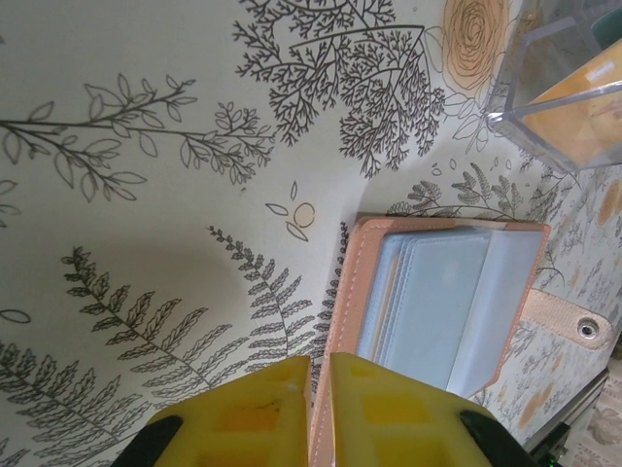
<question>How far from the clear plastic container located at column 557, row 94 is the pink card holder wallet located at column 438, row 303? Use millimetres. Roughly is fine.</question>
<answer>~91mm.</answer>
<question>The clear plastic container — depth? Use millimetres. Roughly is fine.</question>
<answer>~143mm.</answer>
